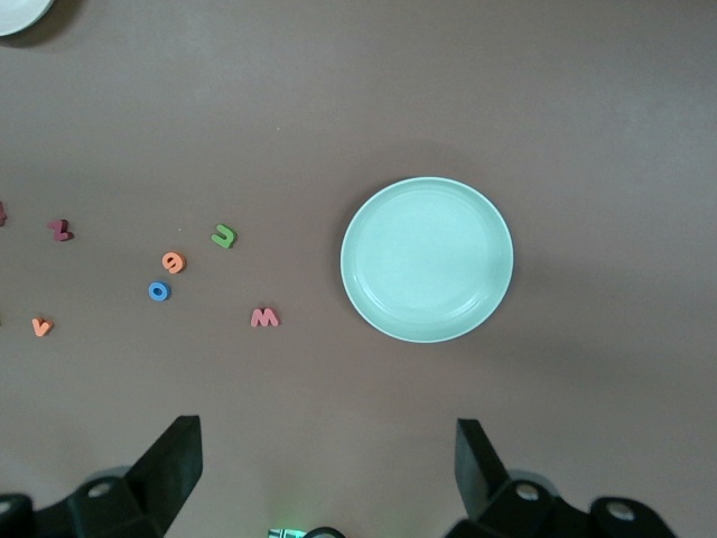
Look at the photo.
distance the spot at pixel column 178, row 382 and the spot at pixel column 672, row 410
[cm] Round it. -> 66
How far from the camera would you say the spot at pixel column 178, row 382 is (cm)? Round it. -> 60
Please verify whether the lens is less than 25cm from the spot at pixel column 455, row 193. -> No.
